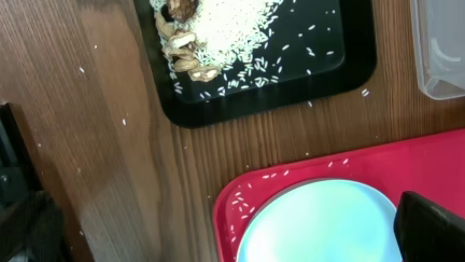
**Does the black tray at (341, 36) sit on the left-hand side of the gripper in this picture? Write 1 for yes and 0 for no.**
0

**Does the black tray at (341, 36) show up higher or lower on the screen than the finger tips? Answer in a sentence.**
The black tray at (341, 36) is higher in the photo.

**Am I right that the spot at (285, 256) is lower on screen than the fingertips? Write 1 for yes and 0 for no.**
1.

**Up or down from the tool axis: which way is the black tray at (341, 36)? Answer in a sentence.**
Go down.

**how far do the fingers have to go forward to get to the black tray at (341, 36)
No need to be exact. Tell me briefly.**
Looks like 25 cm.

